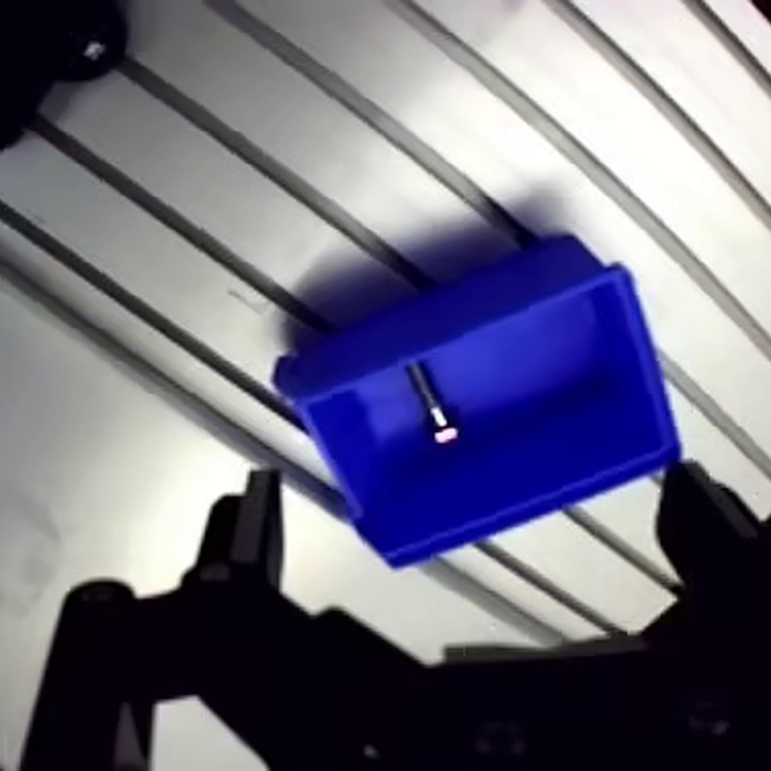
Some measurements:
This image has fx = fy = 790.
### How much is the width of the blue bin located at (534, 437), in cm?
Around 11.6 cm, I'd say.

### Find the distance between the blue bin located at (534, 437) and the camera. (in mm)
The blue bin located at (534, 437) sits about 398 mm away.

